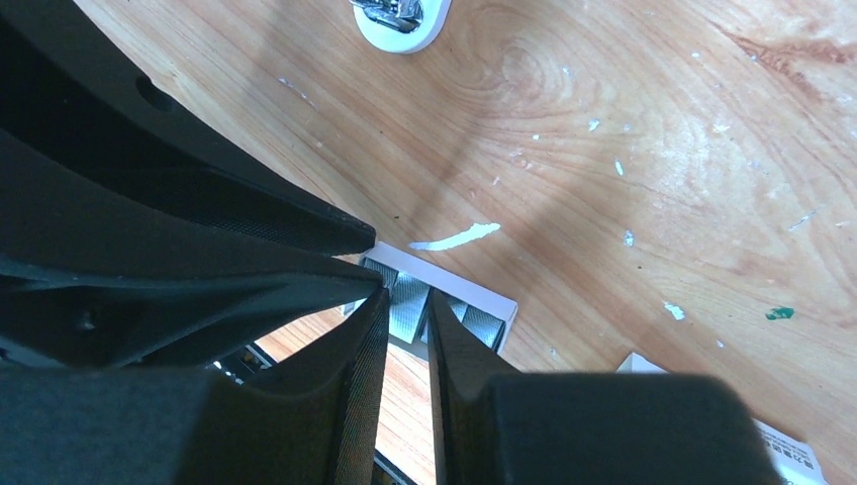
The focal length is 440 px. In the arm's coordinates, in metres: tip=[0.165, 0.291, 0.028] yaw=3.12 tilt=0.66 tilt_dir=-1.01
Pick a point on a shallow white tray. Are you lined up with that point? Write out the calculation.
Shallow white tray: at (453, 280)
Where the gripper would land, going straight down: (412, 292)
Gap right in the picture ≈ 0.013 m
Gap up in the picture ≈ 0.004 m
Picture right, in the arm's axes = (cos(yaw), sin(yaw)) = (cos(3.12), sin(3.12)) = (-1.000, 0.022)
Picture up, in the arm's axes = (-sin(yaw), cos(yaw)) = (-0.022, -1.000)
Move = gap right × picture right + gap up × picture up = 0.013 × (-1.000, 0.022) + 0.004 × (-0.022, -1.000) = (-0.013, -0.004) m
New position = tip + move = (0.165, 0.291) + (-0.013, -0.004) = (0.152, 0.287) m
Length of the move = √((-0.013)² + (-0.004)²) = 0.014 m
Lined up (within 0.02 m)? 0.014 < 0.02, so yes
